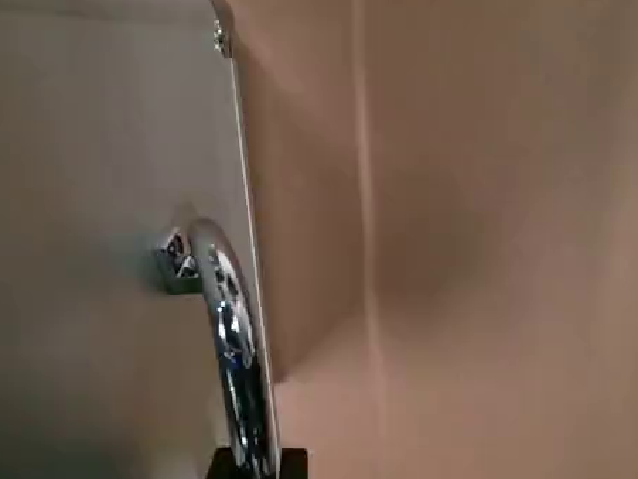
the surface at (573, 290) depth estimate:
13.0 inches
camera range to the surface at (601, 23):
11.3 inches
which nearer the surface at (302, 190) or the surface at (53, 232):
the surface at (53, 232)
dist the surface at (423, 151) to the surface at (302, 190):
3.0 inches
